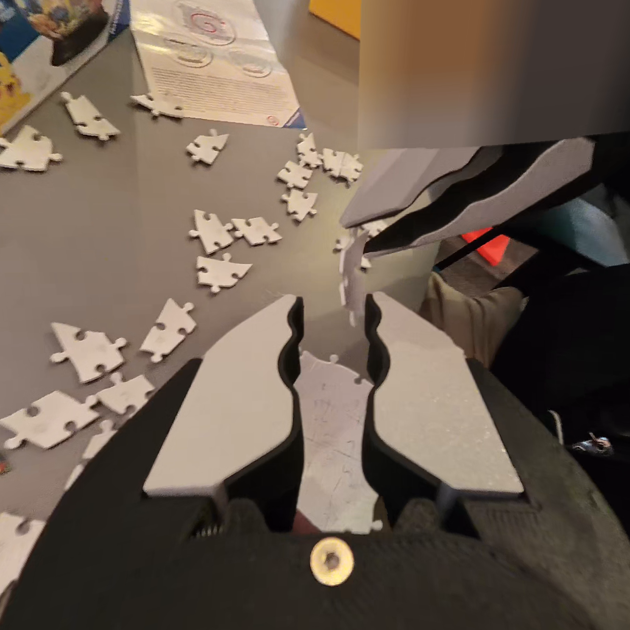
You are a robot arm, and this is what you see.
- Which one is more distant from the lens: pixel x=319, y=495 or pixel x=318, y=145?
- pixel x=318, y=145
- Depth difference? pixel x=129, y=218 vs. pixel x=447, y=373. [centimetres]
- 17.6 cm
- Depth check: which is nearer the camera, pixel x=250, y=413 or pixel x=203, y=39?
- pixel x=250, y=413
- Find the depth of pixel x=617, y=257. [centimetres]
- 38.8 cm
